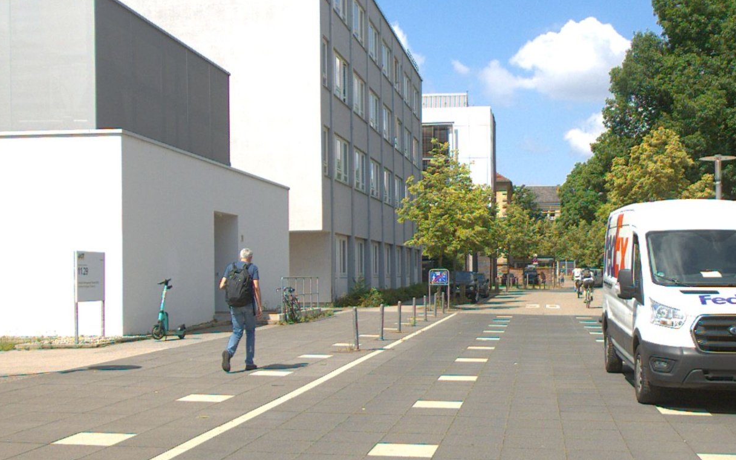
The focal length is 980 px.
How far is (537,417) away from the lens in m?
10.2

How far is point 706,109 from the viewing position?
54.3 m

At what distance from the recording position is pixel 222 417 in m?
10.0

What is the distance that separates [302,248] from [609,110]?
31412mm

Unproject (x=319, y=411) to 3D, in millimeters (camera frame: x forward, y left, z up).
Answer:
(10545, 520, -1871)

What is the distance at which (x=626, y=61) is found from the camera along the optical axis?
6417 centimetres

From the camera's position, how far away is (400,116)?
214ft

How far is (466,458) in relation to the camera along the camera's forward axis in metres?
7.88

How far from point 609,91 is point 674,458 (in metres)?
62.4

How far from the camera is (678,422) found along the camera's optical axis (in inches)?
388

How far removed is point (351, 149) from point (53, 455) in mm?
39769

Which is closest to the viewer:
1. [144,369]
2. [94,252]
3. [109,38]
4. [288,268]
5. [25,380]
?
[25,380]

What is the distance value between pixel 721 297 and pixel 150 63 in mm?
20522

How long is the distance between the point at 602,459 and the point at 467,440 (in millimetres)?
1375

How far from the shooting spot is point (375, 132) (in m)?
54.5

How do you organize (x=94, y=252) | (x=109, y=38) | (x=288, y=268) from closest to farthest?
(x=94, y=252), (x=109, y=38), (x=288, y=268)

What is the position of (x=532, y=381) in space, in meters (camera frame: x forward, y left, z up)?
(13.68, -2.33, -2.04)

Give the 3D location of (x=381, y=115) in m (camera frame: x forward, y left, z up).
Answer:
(56.68, -0.81, 6.28)

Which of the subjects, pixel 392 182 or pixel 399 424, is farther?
pixel 392 182

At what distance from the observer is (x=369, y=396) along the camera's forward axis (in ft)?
38.5

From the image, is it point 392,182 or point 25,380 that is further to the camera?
point 392,182

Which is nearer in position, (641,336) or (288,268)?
(641,336)

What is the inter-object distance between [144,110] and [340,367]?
14387 millimetres
